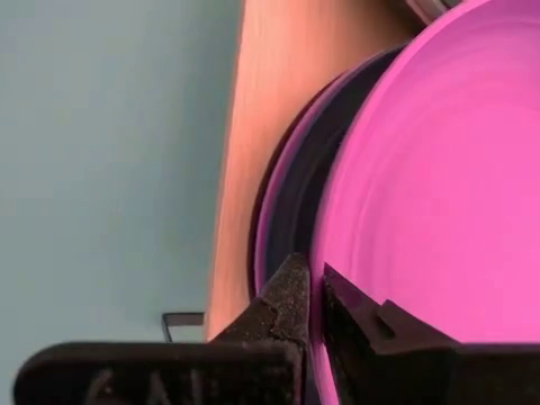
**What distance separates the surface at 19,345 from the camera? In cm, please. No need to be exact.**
About 27 cm

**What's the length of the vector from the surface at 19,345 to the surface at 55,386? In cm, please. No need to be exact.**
About 30 cm

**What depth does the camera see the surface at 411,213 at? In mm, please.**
About 137 mm

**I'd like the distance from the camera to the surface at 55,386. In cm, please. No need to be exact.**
About 4 cm

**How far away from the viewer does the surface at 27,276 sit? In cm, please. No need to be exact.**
About 27 cm

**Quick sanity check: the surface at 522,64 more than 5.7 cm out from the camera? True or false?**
True

